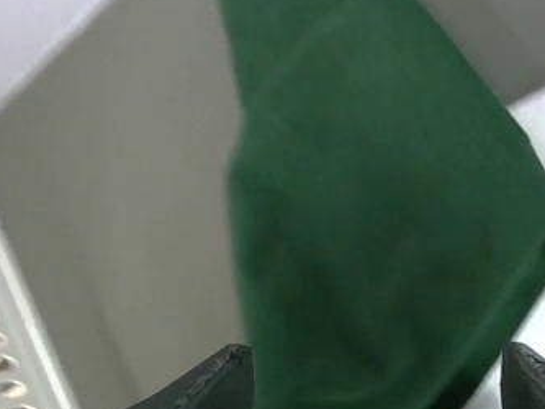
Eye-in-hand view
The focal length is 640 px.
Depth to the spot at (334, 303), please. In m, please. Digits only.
0.206
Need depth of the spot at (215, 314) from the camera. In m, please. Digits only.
0.266
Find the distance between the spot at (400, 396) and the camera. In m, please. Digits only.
0.194
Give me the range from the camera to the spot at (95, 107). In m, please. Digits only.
0.309
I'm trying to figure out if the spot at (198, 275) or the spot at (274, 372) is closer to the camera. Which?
spot at (274, 372)
